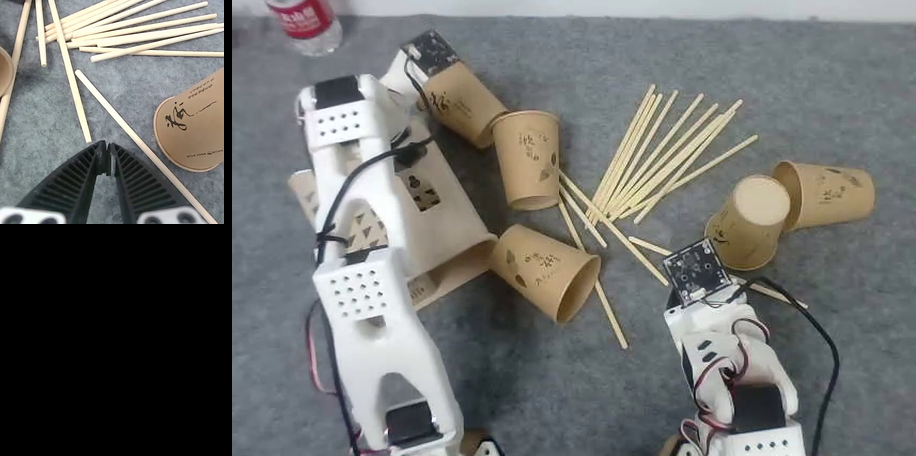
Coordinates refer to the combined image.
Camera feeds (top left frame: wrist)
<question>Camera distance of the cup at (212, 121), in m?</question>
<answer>About 0.128 meters.</answer>
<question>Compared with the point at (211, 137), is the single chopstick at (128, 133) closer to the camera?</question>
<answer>Nope.</answer>
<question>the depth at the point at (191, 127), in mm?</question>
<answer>About 145 millimeters.</answer>
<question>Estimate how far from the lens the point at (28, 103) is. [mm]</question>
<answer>About 170 millimeters.</answer>
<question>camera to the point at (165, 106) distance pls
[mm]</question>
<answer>About 176 millimeters.</answer>
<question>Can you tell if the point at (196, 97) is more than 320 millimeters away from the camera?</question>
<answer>Nope.</answer>
